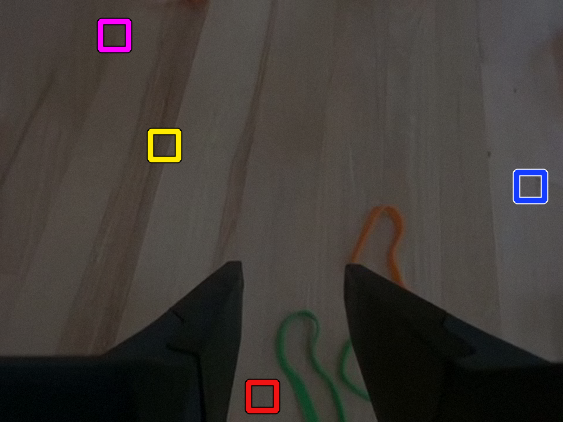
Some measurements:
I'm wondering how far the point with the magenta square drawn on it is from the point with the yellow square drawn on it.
about 7.8 cm
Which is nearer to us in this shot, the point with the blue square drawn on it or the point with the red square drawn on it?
the point with the red square drawn on it
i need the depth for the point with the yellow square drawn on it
about 21.2 cm
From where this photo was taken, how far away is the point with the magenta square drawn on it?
about 22.3 cm
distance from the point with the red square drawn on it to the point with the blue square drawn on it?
about 26.6 cm
